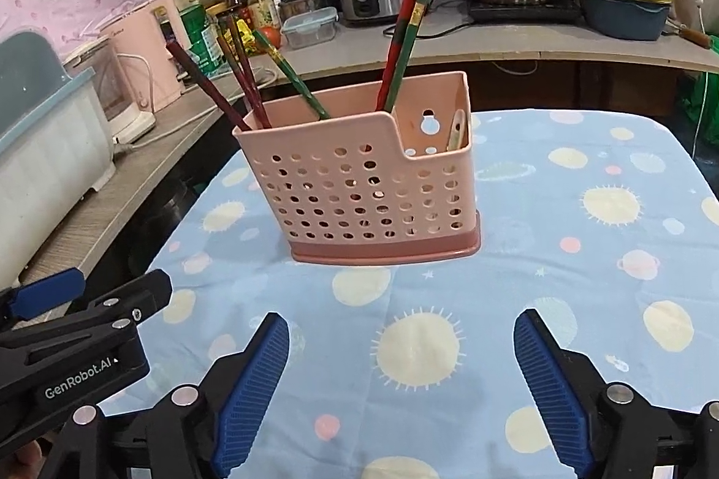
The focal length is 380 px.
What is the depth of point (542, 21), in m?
0.775
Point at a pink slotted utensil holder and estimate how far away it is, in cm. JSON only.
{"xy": [356, 188], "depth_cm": 29.2}
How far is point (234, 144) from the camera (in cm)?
78.8
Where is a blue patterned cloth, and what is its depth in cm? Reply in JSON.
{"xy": [400, 475], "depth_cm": 20.2}
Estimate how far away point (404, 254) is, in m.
0.336
